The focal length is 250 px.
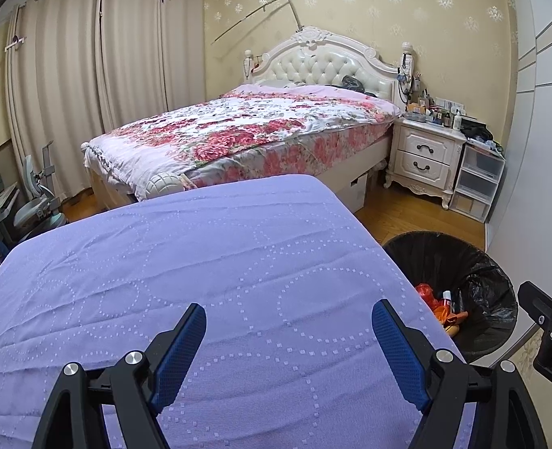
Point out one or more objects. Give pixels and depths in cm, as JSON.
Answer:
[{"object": "table", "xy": [212, 253], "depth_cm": 28.9}, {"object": "bed", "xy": [245, 132], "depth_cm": 76.9}]

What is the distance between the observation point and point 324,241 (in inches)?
11.44

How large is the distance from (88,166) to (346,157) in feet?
5.58

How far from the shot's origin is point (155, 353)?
73 mm

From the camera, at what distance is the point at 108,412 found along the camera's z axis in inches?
4.82

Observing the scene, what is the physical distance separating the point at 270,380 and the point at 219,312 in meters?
0.08

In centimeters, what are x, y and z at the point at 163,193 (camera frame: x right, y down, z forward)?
(-23.7, -6.9, 48.3)

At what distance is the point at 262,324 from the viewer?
0.666ft

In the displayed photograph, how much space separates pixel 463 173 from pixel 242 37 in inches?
111.15

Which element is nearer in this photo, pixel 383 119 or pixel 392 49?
pixel 383 119

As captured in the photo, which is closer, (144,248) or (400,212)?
(144,248)

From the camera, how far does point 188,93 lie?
267.7 centimetres

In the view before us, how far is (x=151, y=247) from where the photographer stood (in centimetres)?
30.5

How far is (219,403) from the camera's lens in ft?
0.47

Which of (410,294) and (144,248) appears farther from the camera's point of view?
(144,248)

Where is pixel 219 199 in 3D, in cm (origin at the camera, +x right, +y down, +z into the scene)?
(-9.3, -4.2, 40.2)

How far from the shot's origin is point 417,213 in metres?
1.48

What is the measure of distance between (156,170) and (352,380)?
1.933 feet
